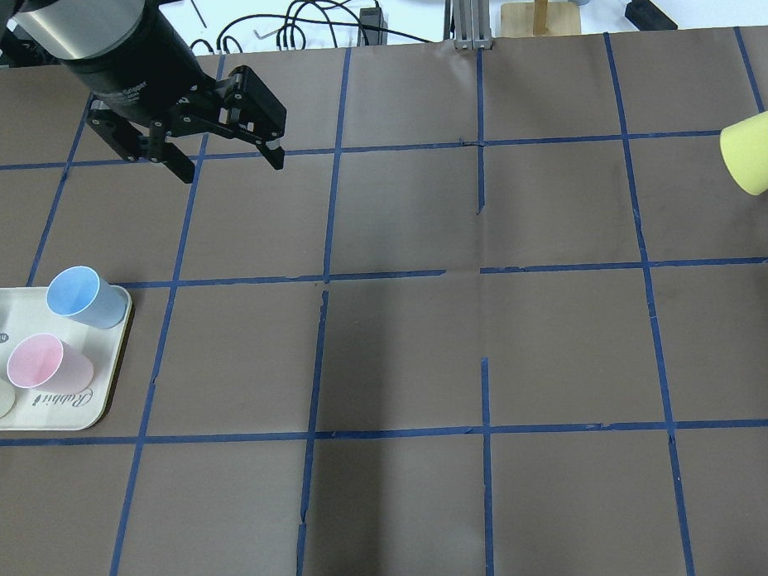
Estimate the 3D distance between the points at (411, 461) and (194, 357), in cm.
36.3
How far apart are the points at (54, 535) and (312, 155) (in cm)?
65.9
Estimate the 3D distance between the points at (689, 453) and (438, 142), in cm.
62.1
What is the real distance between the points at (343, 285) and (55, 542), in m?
0.502
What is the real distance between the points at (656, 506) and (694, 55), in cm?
77.1
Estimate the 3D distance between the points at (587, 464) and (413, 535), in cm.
24.2
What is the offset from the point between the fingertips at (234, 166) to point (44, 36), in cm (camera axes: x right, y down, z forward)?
-4.3, -4.5, -18.6
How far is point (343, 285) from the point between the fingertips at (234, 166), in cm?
36.6
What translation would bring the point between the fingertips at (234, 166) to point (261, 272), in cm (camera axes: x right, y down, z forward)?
-10.4, 9.5, 35.8
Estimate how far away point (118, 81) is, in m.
0.396
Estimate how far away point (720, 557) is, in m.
0.709
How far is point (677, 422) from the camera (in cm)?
77.7
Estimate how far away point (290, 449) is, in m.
0.789
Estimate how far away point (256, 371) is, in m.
0.837
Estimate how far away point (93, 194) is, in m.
0.987
